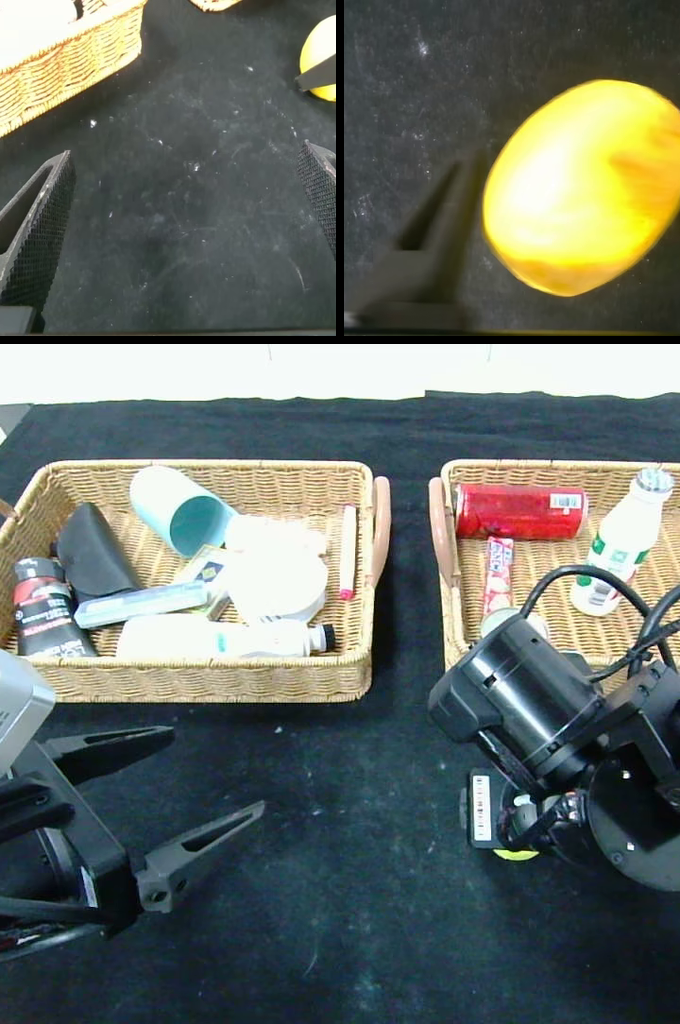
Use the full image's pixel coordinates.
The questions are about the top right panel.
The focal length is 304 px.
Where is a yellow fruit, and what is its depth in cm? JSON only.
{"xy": [588, 187], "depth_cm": 8.5}
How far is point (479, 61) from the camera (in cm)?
12.0
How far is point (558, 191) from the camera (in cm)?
8.6
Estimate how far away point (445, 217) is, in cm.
9.0
